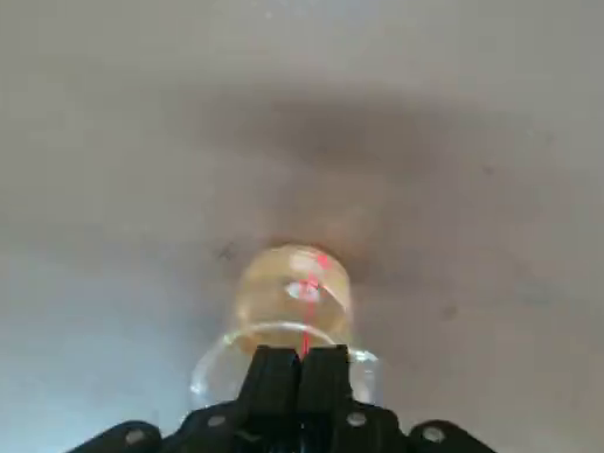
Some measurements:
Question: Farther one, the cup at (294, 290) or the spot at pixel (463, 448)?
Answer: the cup at (294, 290)

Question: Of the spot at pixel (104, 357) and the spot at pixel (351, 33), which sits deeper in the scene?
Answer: the spot at pixel (104, 357)

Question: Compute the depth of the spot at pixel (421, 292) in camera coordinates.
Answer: 11.2 inches

